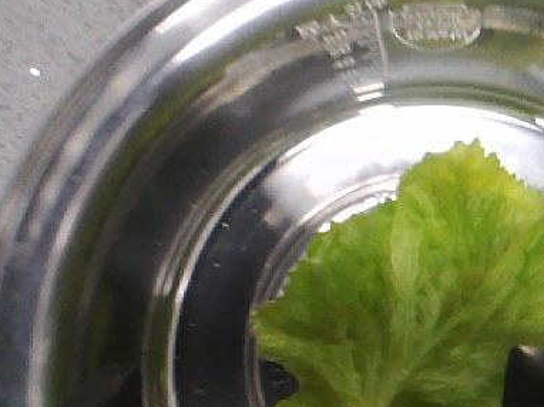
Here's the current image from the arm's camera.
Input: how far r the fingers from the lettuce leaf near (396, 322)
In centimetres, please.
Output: About 11.9 cm from the lettuce leaf near (396, 322).
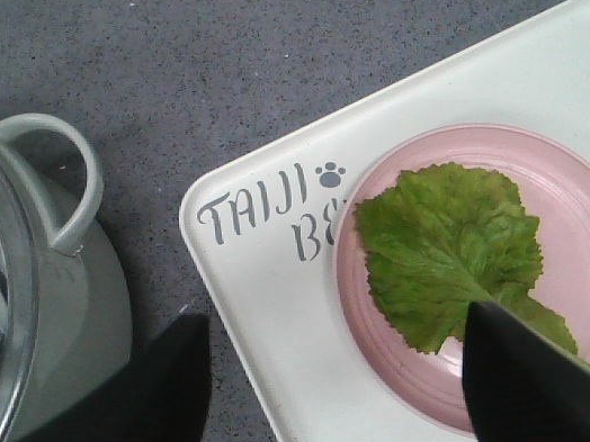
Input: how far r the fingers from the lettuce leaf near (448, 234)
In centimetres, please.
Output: About 25.4 cm from the lettuce leaf near (448, 234).
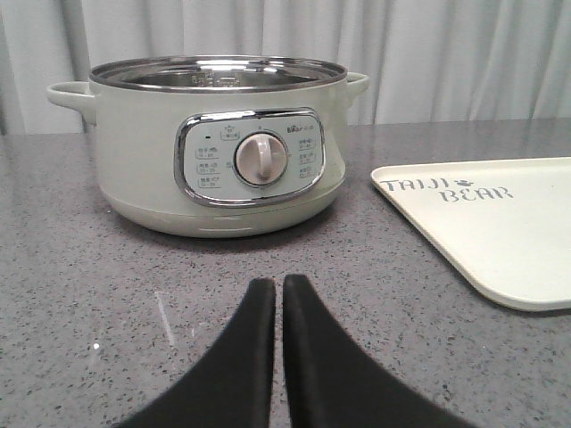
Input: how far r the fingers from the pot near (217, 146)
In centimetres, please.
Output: About 21.8 cm from the pot near (217, 146).
